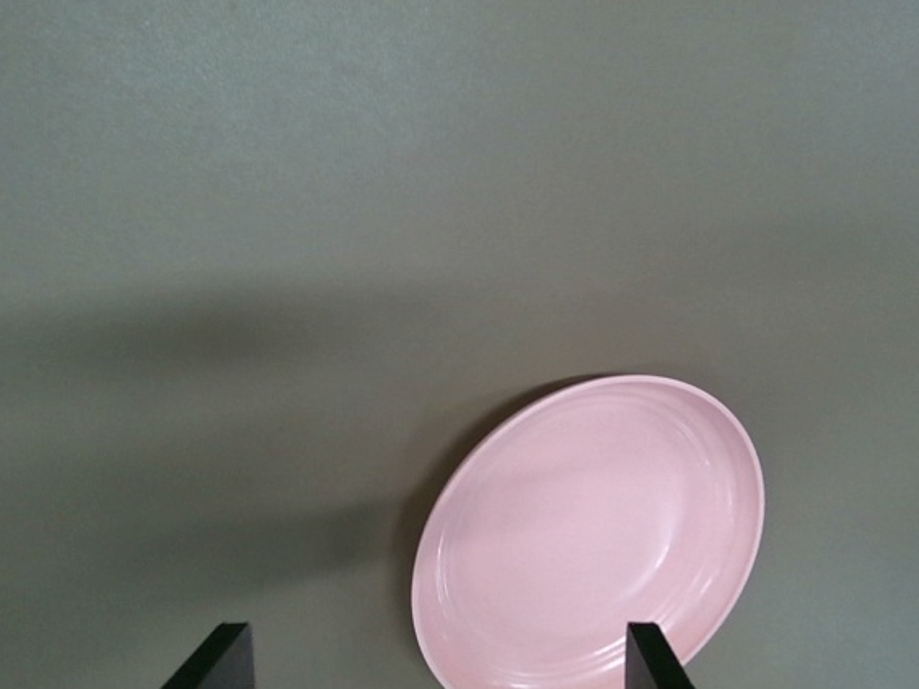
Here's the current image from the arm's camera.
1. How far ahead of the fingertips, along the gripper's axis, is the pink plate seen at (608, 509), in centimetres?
Approx. 16.7 centimetres.
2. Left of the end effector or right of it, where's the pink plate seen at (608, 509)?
Right.
